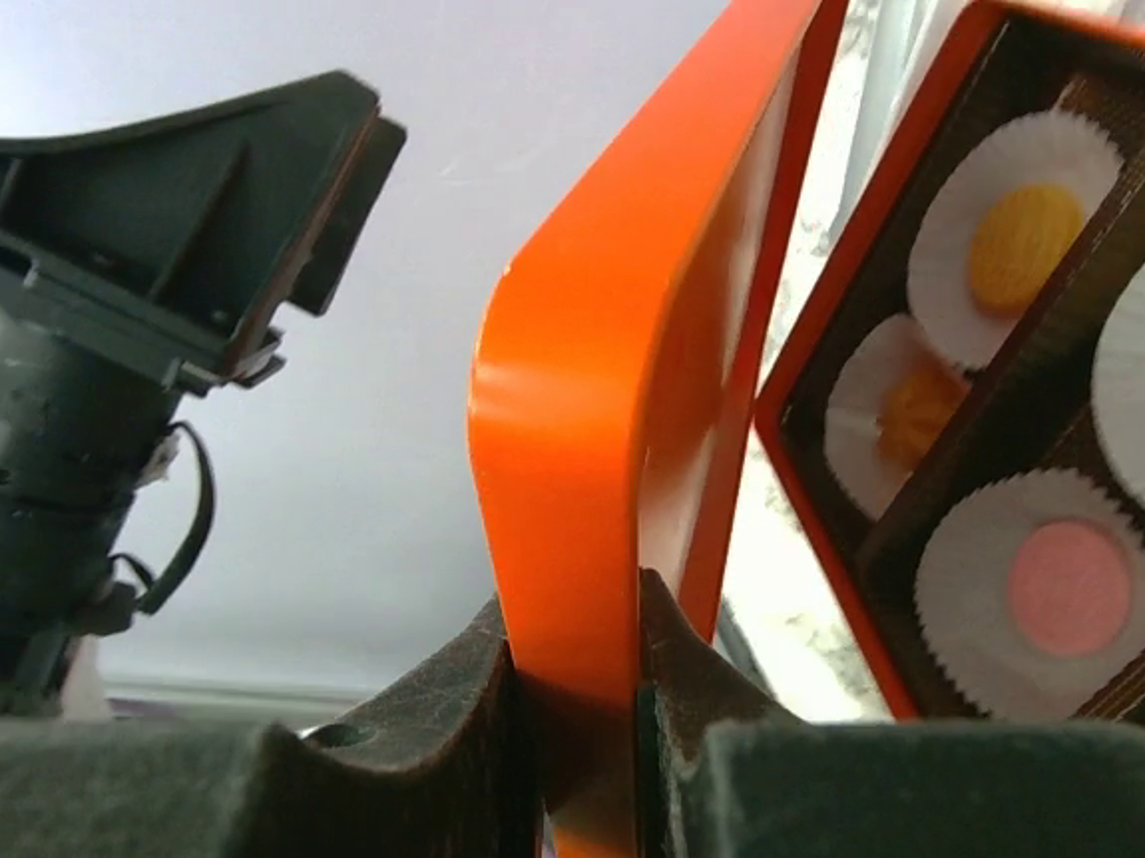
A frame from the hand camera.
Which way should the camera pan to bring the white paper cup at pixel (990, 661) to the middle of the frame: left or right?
Right
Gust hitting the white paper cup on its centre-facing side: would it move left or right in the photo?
Right
